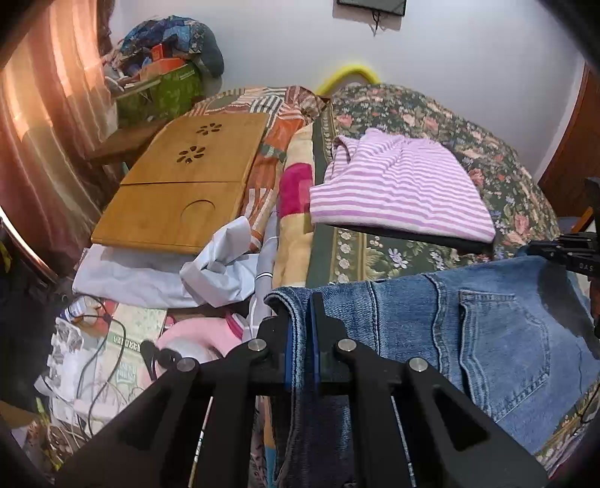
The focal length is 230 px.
depth to the wooden lap tray at (180,188) (mm) ... 416
the point at (424,98) depth (from camera) (mm) ... 603
camera-to-point at (143,276) distance (mm) ... 376
viewer distance to the point at (284,119) (mm) ... 747
the point at (335,78) distance from the wooden lap tray at (180,188) (mm) ... 1297
depth reading for the point at (254,85) (mm) ... 1274
